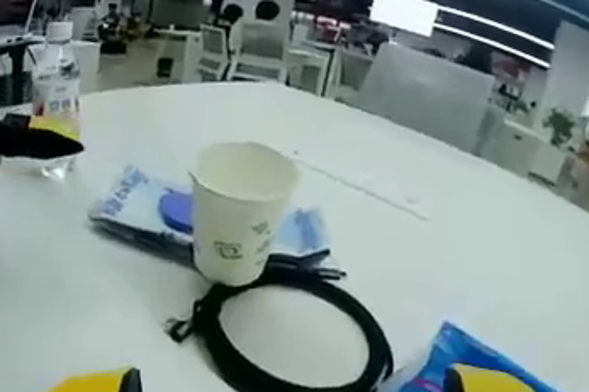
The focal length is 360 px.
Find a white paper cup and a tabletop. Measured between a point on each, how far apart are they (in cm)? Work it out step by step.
White paper cup: pixel (241, 212), depth ~ 20.7 cm
Tabletop: pixel (50, 309), depth ~ 20.6 cm
Offset in the image plane ~ 15.3 cm
Depth offset = 20.7 - 20.6 = 0.1 cm
Total distance = sqrt(offset in the image plane**2 + depth offset**2) = sqrt(15.3**2 + 0.1**2) = 15.3 cm
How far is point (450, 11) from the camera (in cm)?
394.4
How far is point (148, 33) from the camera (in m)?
4.371
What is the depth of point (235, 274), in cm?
24.3
